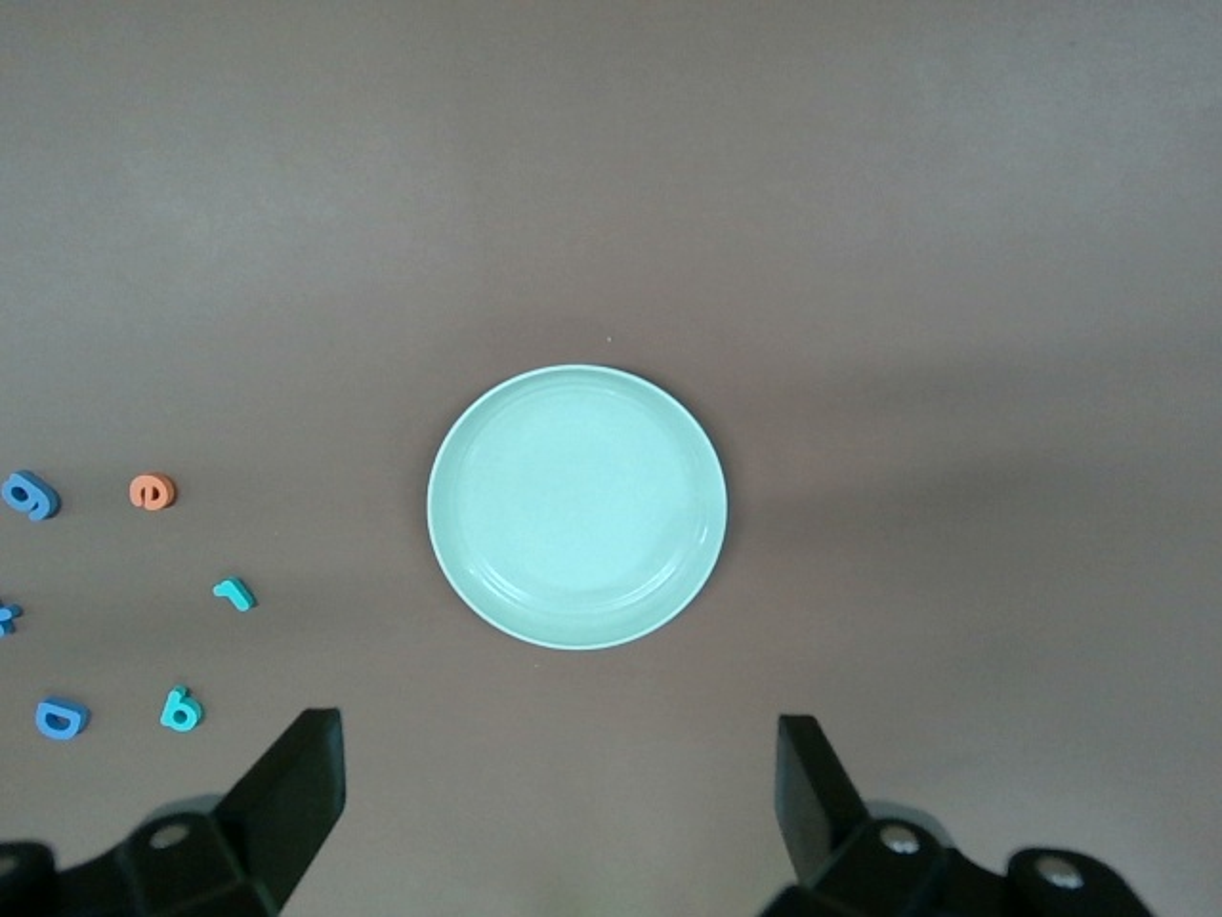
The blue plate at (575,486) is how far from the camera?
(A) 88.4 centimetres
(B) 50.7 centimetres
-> (B) 50.7 centimetres
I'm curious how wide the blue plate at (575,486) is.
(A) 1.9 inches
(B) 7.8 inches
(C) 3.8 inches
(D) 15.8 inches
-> (B) 7.8 inches
